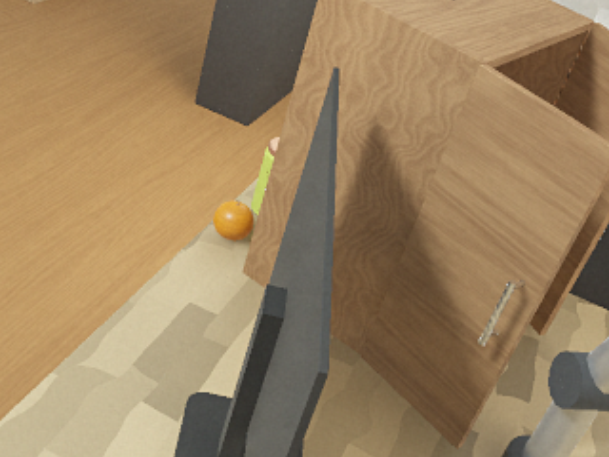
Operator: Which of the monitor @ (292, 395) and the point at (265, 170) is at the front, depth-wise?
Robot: The monitor @ (292, 395)
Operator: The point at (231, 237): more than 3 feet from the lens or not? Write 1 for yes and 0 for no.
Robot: 1
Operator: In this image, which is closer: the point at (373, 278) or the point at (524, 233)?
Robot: The point at (524, 233)
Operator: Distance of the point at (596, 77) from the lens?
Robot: Roughly 4.6 feet
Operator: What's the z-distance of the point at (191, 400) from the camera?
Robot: Roughly 3.8 feet
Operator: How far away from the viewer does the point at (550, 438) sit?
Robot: Roughly 3.8 feet
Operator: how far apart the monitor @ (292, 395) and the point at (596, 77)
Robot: Roughly 3.1 feet
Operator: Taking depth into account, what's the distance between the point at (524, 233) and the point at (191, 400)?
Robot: Roughly 1.7 feet
